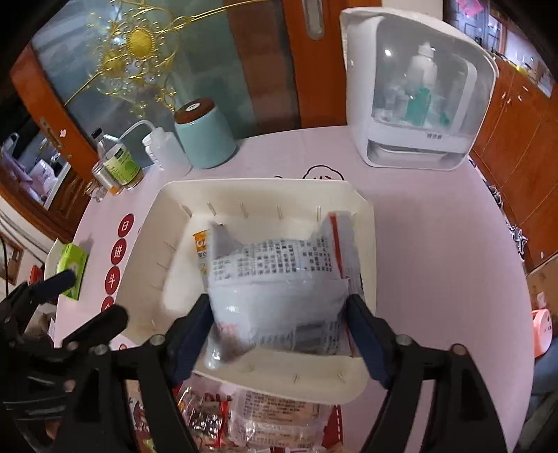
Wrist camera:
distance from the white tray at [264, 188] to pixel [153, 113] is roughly 0.400 m
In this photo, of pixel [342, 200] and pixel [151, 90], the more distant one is pixel [151, 90].
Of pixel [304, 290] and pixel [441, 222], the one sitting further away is pixel [441, 222].
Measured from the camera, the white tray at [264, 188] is 0.278 m away.
